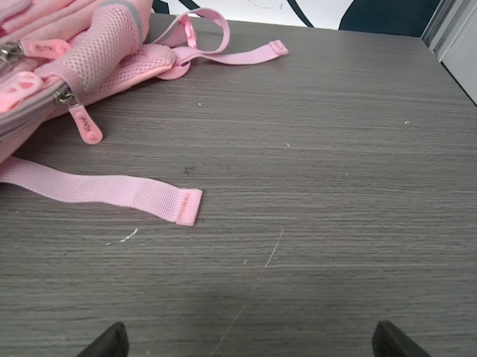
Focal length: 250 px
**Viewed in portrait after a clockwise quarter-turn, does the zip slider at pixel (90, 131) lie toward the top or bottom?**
top

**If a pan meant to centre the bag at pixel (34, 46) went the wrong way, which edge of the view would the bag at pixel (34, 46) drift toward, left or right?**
left

